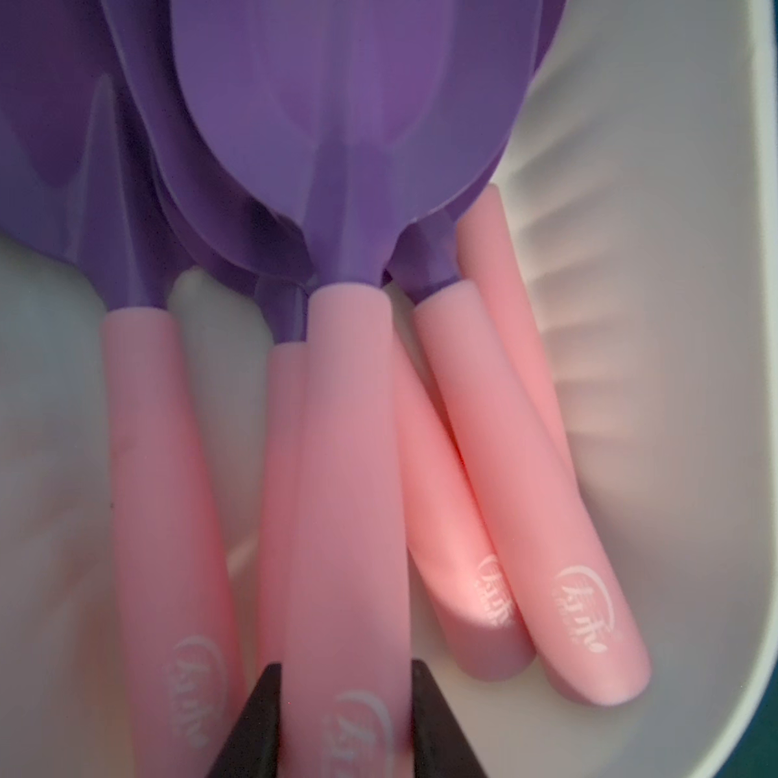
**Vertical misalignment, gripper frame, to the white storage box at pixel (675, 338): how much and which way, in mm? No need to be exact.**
Looks like 57 mm up.

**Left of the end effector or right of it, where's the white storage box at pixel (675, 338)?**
The white storage box at pixel (675, 338)? right.

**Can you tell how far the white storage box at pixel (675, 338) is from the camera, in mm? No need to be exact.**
It's about 99 mm away.

